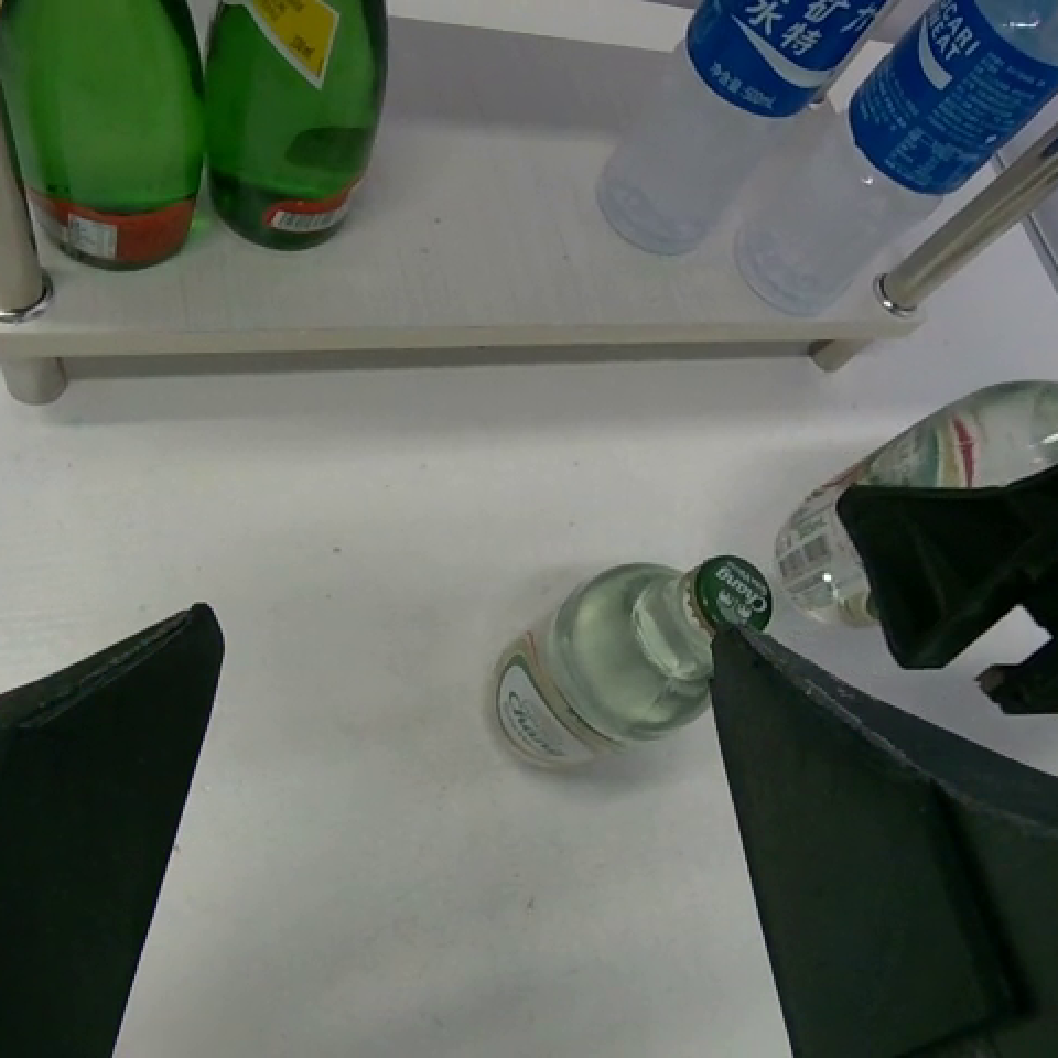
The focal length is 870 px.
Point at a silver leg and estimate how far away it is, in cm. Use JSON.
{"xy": [31, 380], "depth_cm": 36.9}
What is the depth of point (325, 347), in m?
0.381
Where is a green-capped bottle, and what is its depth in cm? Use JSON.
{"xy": [296, 67], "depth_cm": 29.5}
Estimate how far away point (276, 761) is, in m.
0.360
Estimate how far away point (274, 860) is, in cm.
34.6
